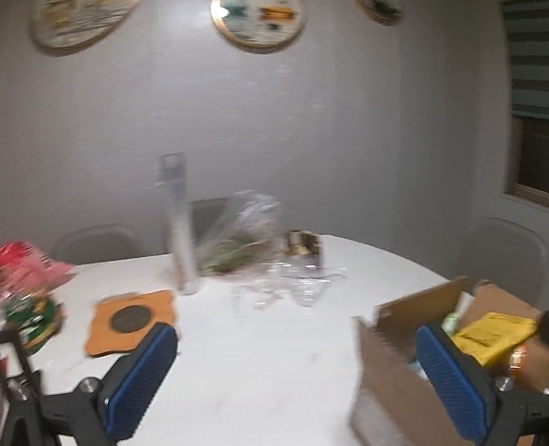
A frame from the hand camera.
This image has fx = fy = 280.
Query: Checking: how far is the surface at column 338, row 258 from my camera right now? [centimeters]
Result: About 73.9 cm from the camera.
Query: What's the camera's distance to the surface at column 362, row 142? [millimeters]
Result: Somewhere near 1319 mm.
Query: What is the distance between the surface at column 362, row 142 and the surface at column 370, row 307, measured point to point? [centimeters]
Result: 101.2 cm
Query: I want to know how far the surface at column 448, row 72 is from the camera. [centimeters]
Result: 132.7 cm or so.
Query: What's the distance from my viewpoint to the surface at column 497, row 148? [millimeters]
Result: The surface at column 497, row 148 sits about 1419 mm away.
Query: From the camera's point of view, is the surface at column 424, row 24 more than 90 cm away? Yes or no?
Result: yes
